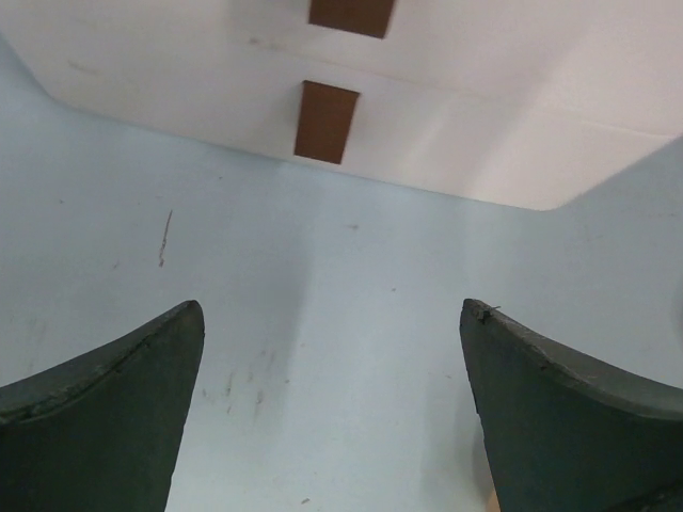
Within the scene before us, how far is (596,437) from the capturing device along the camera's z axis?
72 millimetres

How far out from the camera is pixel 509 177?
0.203 m

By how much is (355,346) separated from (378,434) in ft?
0.124

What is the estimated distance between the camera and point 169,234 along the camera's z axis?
200 millimetres

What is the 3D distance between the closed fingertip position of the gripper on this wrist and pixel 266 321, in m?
0.057

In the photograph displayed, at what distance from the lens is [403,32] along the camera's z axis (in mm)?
132

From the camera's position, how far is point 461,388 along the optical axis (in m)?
0.202

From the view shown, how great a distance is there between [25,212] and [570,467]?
216 millimetres

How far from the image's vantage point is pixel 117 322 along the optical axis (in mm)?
188

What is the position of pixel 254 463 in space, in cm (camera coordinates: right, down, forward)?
(-3.5, 8.3, 18.1)

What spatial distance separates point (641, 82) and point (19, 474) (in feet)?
0.577

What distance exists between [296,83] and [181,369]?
0.103 meters

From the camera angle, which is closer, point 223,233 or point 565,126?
point 565,126

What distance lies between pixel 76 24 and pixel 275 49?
69 millimetres

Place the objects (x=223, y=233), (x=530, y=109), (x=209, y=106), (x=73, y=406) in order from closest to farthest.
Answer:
(x=73, y=406) → (x=530, y=109) → (x=209, y=106) → (x=223, y=233)

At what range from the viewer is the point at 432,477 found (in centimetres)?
19.0

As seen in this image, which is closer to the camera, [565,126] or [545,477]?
[545,477]

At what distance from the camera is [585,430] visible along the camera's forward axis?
0.248 ft

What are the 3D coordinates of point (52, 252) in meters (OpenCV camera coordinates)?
(-0.122, -0.002, 0.191)

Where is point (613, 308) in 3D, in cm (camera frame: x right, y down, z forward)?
(13.3, 2.6, 22.4)

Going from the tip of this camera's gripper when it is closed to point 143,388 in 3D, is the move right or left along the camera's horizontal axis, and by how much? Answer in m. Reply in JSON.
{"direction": "left", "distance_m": 0.041}

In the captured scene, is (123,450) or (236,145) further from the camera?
(236,145)

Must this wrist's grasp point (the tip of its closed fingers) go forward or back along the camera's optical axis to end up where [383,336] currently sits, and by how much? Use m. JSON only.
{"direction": "forward", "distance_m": 0.054}

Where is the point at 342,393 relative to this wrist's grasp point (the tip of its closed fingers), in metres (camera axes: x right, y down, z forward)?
(0.003, 0.040, 0.045)

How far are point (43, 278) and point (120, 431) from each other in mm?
127

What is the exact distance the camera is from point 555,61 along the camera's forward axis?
134 millimetres

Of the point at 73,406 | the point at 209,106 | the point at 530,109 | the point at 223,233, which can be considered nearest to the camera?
the point at 73,406
